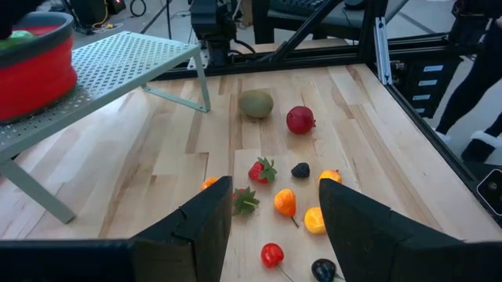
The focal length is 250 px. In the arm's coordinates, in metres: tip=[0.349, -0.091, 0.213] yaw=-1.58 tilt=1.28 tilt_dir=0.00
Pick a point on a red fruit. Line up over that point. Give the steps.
Red fruit: pixel (300, 120)
Where the gripper would land: below the picture
Error right in the picture: about 0.063 m
Error up in the picture: about 0.286 m
Picture right, in the arm's axes = (cos(yaw), sin(yaw)) = (cos(-1.58), sin(-1.58)) = (-0.009, -1.000)
Picture up, in the arm's axes = (-sin(yaw), cos(yaw)) = (1.000, -0.009)
Move = error right * picture right + error up * picture up = 0.063 * (-0.009, -1.000) + 0.286 * (1.000, -0.009) = (0.285, -0.066) m
New position = tip + move = (0.349, -0.091) + (0.285, -0.066) = (0.634, -0.157) m
Length of the move = sqrt(0.285^2 + (-0.066)^2) = 0.293 m
Lined up before the move (within 0.02 m)? 0.293 >= 0.02, so no
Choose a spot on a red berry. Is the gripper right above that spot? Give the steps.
Red berry: pixel (273, 253)
Where the gripper would land: below the picture
Error right in the picture: about 0.005 m
Error up in the picture: about 0.071 m
Picture right, in the arm's axes = (cos(yaw), sin(yaw)) = (cos(-1.58), sin(-1.58)) = (-0.009, -1.000)
Picture up, in the arm's axes = (-sin(yaw), cos(yaw)) = (1.000, -0.009)
Move = error right * picture right + error up * picture up = 0.005 * (-0.009, -1.000) + 0.071 * (1.000, -0.009) = (0.071, -0.006) m
New position = tip + move = (0.349, -0.091) + (0.071, -0.006) = (0.420, -0.097) m
Length of the move = sqrt(0.071^2 + (-0.006)^2) = 0.071 m
Lined up (within 0.02 m)? 0.071 >= 0.02, so no
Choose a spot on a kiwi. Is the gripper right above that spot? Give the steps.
Kiwi: pixel (256, 102)
Where the gripper would land: below the picture
Error right in the picture: about -0.008 m
Error up in the picture: about 0.343 m
Picture right, in the arm's axes = (cos(yaw), sin(yaw)) = (cos(-1.58), sin(-1.58)) = (-0.009, -1.000)
Picture up, in the arm's axes = (-sin(yaw), cos(yaw)) = (1.000, -0.009)
Move = error right * picture right + error up * picture up = -0.008 * (-0.009, -1.000) + 0.343 * (1.000, -0.009) = (0.343, 0.005) m
New position = tip + move = (0.349, -0.091) + (0.343, 0.005) = (0.692, -0.086) m
Length of the move = sqrt(0.343^2 + 0.005^2) = 0.343 m
Lined up (within 0.02 m)? 0.343 >= 0.02, so no
